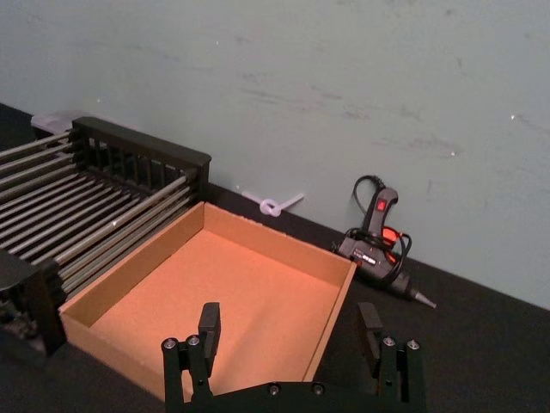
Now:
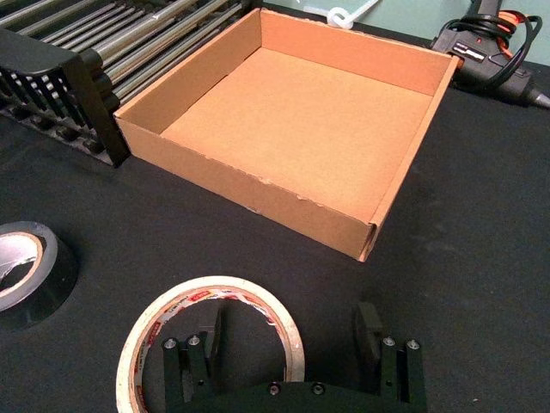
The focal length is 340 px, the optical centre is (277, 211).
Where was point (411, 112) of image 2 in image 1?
[322, 303]
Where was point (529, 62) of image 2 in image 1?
[411, 258]
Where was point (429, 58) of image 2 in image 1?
[335, 260]
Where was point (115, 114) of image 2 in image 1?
[60, 309]
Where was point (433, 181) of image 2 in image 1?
[338, 376]
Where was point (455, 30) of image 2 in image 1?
[353, 238]
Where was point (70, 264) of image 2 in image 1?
out of view
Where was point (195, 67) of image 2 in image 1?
[142, 256]
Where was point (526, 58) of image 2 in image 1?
[409, 255]
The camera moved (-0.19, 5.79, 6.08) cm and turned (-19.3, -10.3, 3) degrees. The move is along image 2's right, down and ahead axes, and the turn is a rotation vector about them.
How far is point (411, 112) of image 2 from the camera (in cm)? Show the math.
In image 1: (322, 303)
Lens distortion: small
Corrected for the turn = (322, 303) rotated by (19.3, 10.3, -3) degrees = (386, 183)
Disparity in y = 183 - 112 = 71 px
Pixels from centre = 183 - 211 = -28 px
Depth = (focal length * move down - pixels from centre * move ahead) / disparity = (340 * 5.79 - (-28) * 6.08) / 71 = (1968.6 - (-170.24)) / 71 = 2138.84 / 71 = 30.1 cm
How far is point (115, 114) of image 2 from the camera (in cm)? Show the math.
In image 1: (60, 309)
Lens distortion: small
Corrected for the turn = (60, 309) rotated by (19.3, 10.3, -3) degrees = (146, 197)
Disparity in y = 197 - 114 = 83 px
Pixels from centre = 197 - 211 = -14 px
Depth = (focal length * move down - pixels from centre * move ahead) / disparity = (340 * 5.79 - (-14) * 6.08) / 83 = (1968.6 - (-85.12)) / 83 = 2053.72 / 83 = 24.7 cm
